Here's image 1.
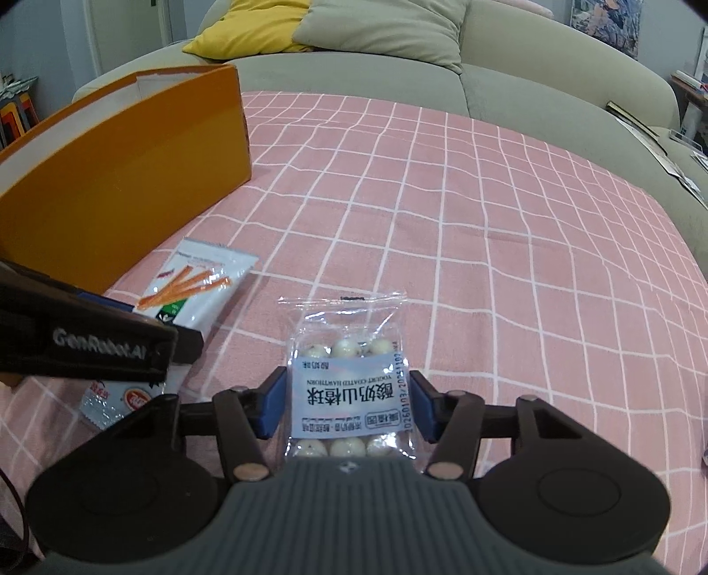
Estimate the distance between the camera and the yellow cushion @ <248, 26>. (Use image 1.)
677 mm.

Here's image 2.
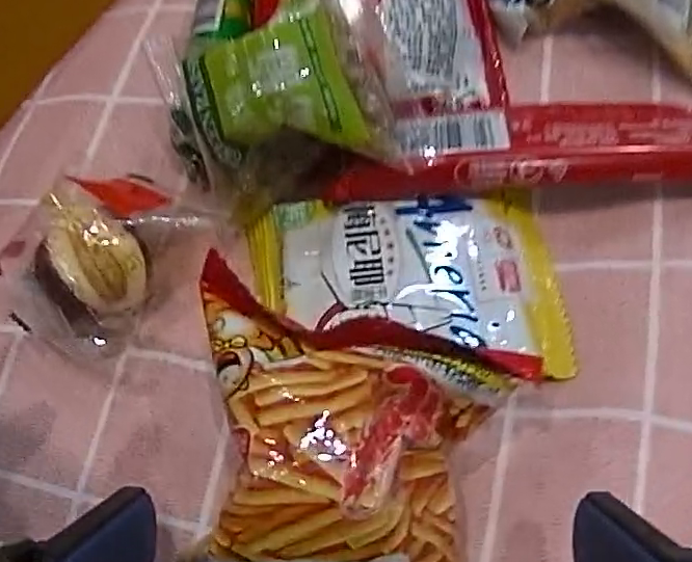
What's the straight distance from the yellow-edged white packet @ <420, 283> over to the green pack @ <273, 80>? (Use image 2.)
68 mm.

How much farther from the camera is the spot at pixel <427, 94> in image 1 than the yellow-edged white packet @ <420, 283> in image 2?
290 mm.

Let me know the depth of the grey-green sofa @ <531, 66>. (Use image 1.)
764 mm.

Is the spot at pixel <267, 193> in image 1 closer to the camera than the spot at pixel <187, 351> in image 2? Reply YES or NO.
NO.

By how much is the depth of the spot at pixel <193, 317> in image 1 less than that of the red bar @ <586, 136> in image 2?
51 mm.

